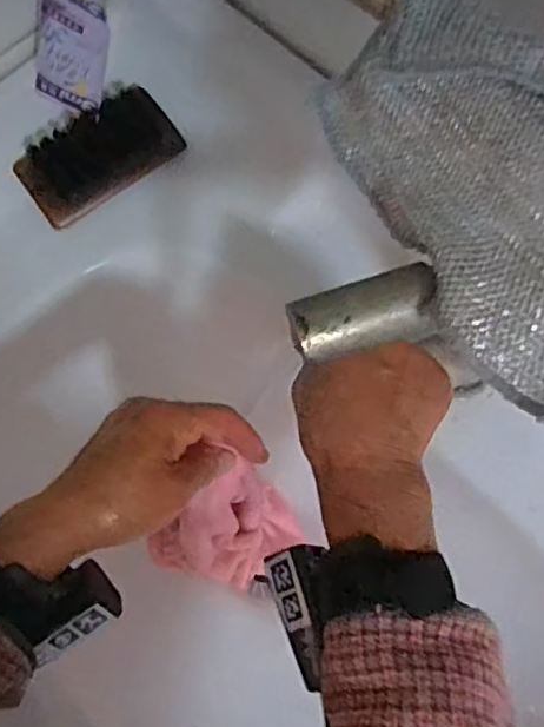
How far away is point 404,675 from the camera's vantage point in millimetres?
288

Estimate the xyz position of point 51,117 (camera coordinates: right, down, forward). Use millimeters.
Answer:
(-180, -200, 538)

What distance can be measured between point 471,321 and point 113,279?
0.341 m

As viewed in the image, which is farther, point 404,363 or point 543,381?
point 404,363

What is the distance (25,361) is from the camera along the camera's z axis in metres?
0.523

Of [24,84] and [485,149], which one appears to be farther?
[24,84]

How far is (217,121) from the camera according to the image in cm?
54.8

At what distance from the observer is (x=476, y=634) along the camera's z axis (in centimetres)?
31.1

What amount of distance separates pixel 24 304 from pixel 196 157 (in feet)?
0.591

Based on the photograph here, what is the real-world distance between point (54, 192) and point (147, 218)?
0.248 feet

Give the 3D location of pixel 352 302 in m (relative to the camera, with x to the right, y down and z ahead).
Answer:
(0.032, -0.026, 0.289)

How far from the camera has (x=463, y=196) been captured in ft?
0.931

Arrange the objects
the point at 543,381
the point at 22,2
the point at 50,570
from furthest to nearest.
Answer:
1. the point at 22,2
2. the point at 50,570
3. the point at 543,381

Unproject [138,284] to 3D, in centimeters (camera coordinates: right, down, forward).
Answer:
(-11.0, -6.5, 55.1)

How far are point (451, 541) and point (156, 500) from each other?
0.959ft

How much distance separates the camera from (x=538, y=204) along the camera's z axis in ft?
0.874

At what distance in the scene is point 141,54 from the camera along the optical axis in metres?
0.549

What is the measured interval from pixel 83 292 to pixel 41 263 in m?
0.039

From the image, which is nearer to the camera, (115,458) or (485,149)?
(485,149)

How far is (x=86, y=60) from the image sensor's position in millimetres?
497

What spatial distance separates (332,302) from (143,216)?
30.4cm

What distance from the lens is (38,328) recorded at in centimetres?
52.1

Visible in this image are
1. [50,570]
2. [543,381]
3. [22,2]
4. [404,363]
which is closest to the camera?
[543,381]
